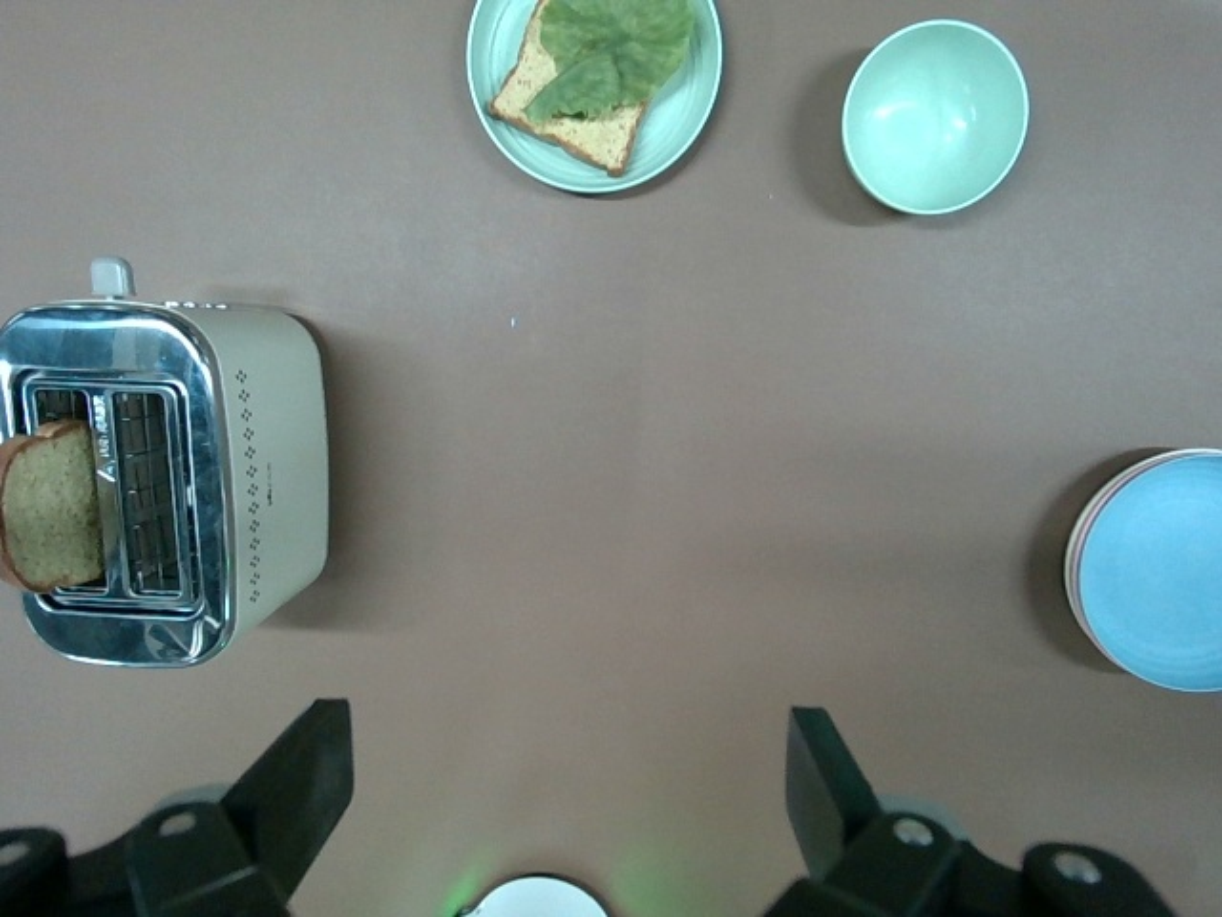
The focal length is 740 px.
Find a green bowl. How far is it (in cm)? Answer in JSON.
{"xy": [936, 104], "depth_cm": 57.2}
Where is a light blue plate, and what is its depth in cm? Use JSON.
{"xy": [1142, 564], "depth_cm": 62.4}
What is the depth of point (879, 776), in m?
0.688
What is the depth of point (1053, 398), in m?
0.620
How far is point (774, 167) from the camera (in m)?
0.598
